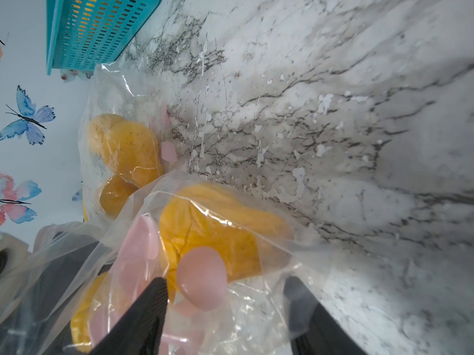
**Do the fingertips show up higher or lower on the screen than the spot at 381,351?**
Higher

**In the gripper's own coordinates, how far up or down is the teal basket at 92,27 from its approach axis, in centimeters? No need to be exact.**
Up 14 centimeters

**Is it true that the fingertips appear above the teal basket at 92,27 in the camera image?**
No

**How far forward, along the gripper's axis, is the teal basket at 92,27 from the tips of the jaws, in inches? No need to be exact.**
11 inches

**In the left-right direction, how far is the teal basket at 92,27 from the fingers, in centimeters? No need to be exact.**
Left 19 centimeters

